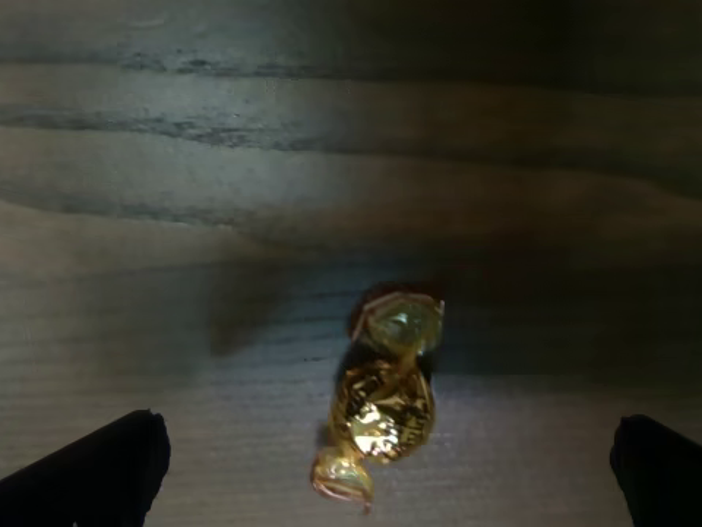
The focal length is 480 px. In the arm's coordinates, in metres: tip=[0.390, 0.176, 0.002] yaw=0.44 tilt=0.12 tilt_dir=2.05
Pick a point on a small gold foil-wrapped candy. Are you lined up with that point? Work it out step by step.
Small gold foil-wrapped candy: pixel (385, 403)
Where the gripper would land: (396, 408)
Gap right in the image ≈ -0.002 m
Gap up in the image ≈ 0.001 m
Image right, in the arm's axes = (cos(yaw), sin(yaw)) = (cos(0.44), sin(0.44)) = (0.905, 0.426)
Image up, in the arm's axes = (-sin(yaw), cos(yaw)) = (-0.426, 0.905)
Move = gap right × image right + gap up × image up = -0.002 × (0.905, 0.426) + 0.001 × (-0.426, 0.905) = (-0.002, 0.000) m
Goal = tip + move = (0.390, 0.176) + (-0.002, 0.000) = (0.388, 0.176) m
Distance to move = √((-0.002)² + 0.000²) = 0.002 m
Lined up (within 0.02 m)? 0.002 < 0.02, so yes
